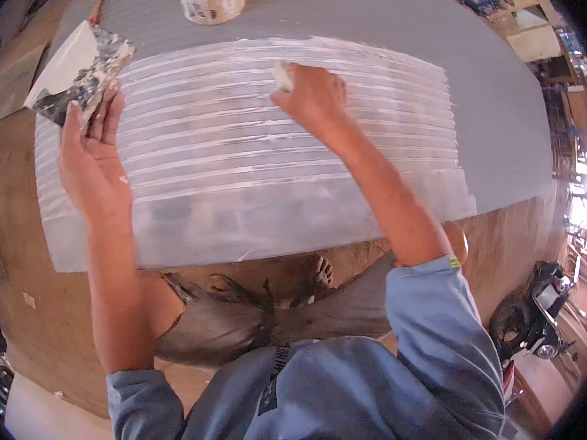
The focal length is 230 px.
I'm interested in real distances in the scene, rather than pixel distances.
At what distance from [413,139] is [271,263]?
519 mm

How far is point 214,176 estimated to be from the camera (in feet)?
1.045

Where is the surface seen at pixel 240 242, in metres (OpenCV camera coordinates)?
(-0.086, 0.037, 0.356)

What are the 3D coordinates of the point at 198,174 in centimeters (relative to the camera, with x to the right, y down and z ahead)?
(-14.0, -6.7, 31.1)

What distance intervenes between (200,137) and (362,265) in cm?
68.6

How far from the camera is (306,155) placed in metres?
0.343

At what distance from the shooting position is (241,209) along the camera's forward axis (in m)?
0.342

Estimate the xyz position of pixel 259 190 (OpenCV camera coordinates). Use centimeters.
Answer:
(-5.2, -4.5, 34.0)

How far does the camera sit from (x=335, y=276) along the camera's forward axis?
77.1 centimetres

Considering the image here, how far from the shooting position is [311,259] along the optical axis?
2.299 ft

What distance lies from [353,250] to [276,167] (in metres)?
0.527

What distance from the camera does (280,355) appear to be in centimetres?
32.1

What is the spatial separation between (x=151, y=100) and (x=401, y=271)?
0.452 meters

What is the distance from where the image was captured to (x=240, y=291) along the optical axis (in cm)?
68.0

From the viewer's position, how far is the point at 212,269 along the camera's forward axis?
2.160 ft

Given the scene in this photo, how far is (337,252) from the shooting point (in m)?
0.757
